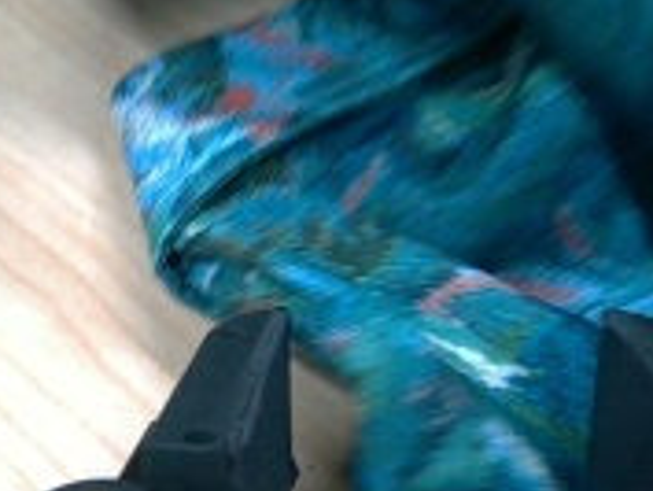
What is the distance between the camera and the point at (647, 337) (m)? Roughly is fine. About 0.08 m.
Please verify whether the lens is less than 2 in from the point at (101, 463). No
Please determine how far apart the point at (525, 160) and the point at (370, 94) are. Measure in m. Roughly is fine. The distance is about 0.03 m.
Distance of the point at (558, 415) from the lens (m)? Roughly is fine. Maybe 0.09 m.
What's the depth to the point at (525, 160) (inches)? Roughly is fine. It's about 5 in away.
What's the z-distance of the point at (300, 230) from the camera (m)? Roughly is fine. Estimated at 0.11 m.
